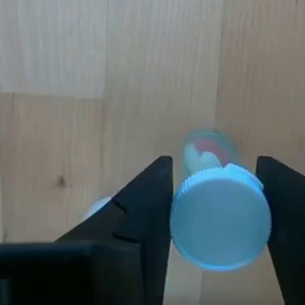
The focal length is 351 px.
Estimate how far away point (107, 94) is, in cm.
15.2
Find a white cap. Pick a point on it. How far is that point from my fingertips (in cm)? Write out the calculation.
Where the fingertips would meet: pixel (214, 175), depth ≈ 11.0 cm
White cap: pixel (181, 222), depth ≈ 8.7 cm
Forward = object depth − fingertip depth = 8.7 − 11.0 = -2.3 cm
Right of the fingertips ≈ -1.0 cm
Down from the fingertips ≈ 0.8 cm
Straight-line distance = √(forward² + right² + down²) = √((-2.3)² + (-1.0)² + 0.8²) = 2.6 cm
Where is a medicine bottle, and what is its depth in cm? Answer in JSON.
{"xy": [222, 219], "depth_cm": 8.6}
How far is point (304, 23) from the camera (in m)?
0.143
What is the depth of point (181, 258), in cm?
16.3
